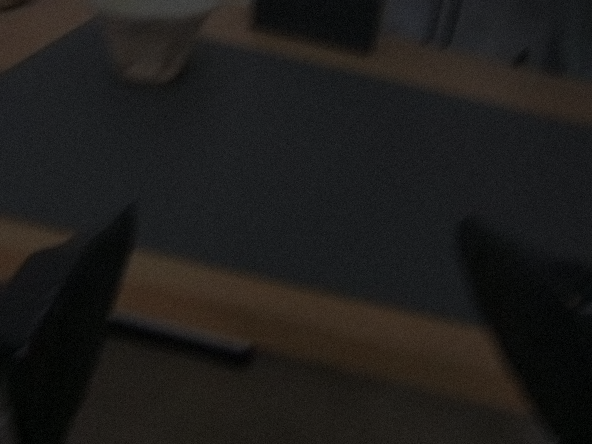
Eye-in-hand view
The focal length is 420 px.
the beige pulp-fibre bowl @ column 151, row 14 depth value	353 mm
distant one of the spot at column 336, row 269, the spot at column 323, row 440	The spot at column 323, row 440
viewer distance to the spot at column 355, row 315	254 mm
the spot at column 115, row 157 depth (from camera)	311 mm
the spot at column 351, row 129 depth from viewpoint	439 mm
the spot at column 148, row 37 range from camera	373 mm
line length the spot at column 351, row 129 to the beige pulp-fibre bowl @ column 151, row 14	209 mm
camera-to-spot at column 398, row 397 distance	1353 mm
